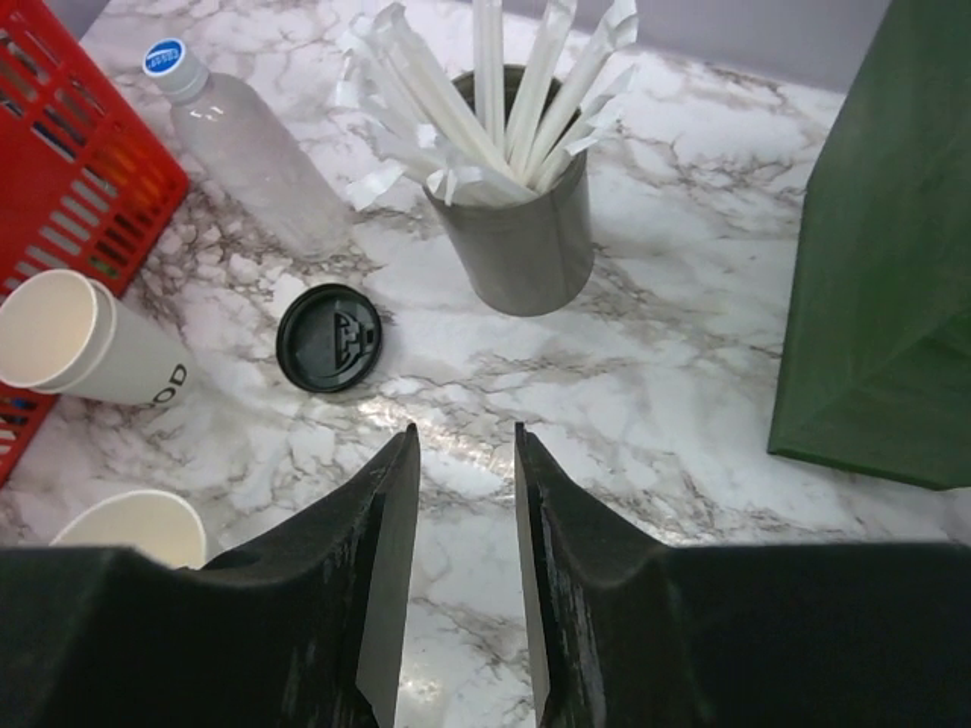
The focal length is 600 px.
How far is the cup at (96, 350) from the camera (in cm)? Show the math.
True size: about 8.4 cm
Opposite edges: (90, 398), (105, 288)
Apparent size = sqrt((105 - 90)^2 + (398 - 288)^2) = 111 px
Distance = focal length * true size / apparent size = 600 * 8.4 / 111 = 45.4 cm
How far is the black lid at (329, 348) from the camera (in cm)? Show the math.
True size: about 9.1 cm
Opposite edges: (329, 284), (329, 392)
Apparent size = 392 - 284 = 108 px
Distance = focal length * true size / apparent size = 600 * 9.1 / 108 = 50.6 cm
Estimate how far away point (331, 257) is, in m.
0.538
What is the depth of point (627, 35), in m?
0.290
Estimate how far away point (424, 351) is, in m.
0.492
